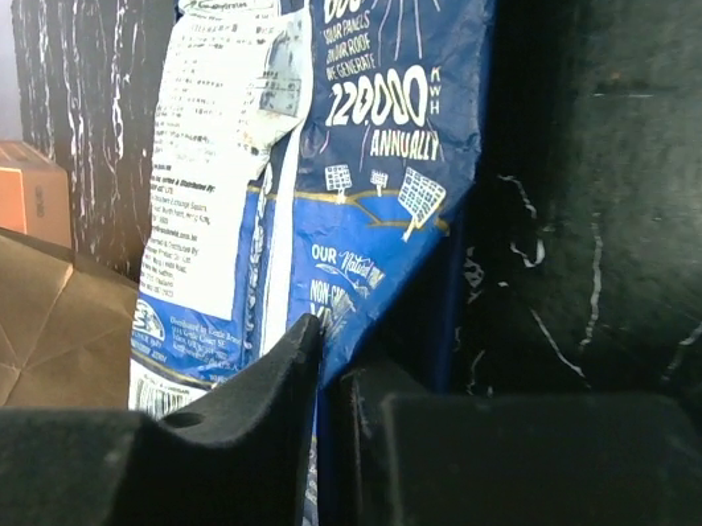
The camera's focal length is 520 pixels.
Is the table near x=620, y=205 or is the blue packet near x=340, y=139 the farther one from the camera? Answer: blue packet
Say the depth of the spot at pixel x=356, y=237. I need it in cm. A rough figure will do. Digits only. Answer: 13
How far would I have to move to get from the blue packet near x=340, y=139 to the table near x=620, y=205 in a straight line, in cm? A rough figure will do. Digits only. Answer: 7
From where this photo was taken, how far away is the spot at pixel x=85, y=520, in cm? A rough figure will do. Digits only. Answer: 3
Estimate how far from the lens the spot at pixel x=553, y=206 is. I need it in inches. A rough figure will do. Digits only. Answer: 4
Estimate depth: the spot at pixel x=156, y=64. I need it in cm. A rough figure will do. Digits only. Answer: 30
